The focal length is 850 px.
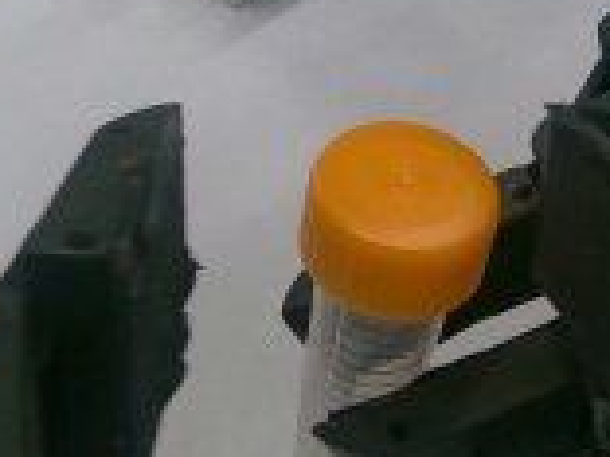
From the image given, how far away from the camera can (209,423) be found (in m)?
0.231

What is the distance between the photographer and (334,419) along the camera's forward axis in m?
0.114

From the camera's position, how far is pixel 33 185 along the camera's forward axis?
0.274m

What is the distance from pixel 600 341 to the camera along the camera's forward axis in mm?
92

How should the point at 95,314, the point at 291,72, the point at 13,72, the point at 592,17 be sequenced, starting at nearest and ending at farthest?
1. the point at 95,314
2. the point at 13,72
3. the point at 291,72
4. the point at 592,17

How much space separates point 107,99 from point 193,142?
3.7 cm

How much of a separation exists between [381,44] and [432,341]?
0.841 feet

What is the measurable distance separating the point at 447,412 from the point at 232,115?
21.5cm

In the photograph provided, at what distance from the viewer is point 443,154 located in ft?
0.317

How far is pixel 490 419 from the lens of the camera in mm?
106

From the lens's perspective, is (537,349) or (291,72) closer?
(537,349)

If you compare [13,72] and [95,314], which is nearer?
[95,314]

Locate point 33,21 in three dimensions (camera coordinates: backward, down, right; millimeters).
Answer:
(-326, -82, -108)

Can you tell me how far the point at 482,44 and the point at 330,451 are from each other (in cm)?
27.0

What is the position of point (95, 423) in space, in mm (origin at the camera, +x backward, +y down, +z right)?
(-78, 18, -19)

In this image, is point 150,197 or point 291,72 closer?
point 150,197

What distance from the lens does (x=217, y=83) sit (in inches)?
12.48

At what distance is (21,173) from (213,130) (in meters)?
0.068

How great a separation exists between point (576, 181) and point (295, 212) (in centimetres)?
19.3

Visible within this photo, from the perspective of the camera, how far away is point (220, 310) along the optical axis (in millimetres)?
254

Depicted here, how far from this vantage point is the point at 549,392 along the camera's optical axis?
10.4 centimetres

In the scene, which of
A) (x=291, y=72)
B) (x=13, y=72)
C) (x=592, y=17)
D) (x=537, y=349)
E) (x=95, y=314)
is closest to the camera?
(x=95, y=314)

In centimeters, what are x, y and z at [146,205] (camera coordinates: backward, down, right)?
(-8.3, -0.2, -1.6)
